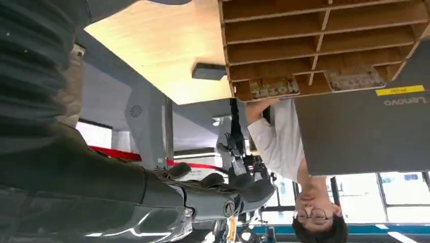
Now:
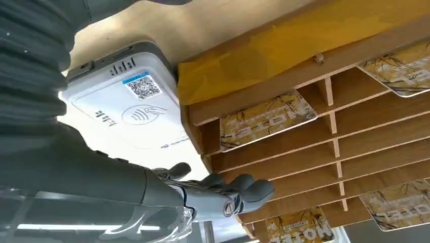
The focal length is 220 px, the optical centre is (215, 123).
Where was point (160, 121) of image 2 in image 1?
out of view
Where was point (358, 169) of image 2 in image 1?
[332, 46]
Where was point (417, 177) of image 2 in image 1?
[368, 63]
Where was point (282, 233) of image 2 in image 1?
[261, 88]
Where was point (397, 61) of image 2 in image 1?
out of view
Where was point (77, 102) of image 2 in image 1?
out of view
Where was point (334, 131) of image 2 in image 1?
[330, 1]
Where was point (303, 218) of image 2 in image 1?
[279, 81]
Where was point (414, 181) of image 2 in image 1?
[365, 66]
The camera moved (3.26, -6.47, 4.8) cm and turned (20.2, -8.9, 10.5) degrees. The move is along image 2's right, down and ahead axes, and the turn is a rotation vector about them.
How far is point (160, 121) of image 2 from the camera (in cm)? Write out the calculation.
Same point in image 1: out of view, so can't triangulate
Estimated depth ≈ 20.9 cm
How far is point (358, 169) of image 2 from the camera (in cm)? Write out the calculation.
Same point in image 1: (332, 46)
Lens distortion: small
Corrected for the turn = (332, 46) rotated by (-20.2, 8.9, -10.5) degrees = (359, 100)
Disparity in y = 100 - 169 = -69 px
Pixels from centre = 100 - 123 = -23 px
Depth = (focal length * move down - pixels from centre * move ahead) / disparity = (220 * (-6.47) - (-23) * 4.8) / (-69) = (-1423.4 - (-110.4)) / (-69) = -1313 / (-69) = 19.0 cm
